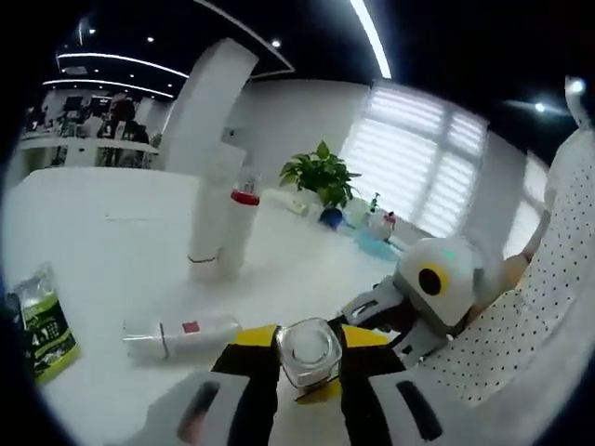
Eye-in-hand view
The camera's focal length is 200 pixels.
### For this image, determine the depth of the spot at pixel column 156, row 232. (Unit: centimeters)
30.1 centimeters

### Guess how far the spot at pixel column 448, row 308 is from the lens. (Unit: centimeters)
10.1 centimeters

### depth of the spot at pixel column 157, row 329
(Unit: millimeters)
123 millimeters

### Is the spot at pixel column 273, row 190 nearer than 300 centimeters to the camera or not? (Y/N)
Y

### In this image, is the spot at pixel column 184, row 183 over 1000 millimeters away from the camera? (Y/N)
N

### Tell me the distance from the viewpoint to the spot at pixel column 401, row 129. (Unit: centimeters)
195.7 centimeters

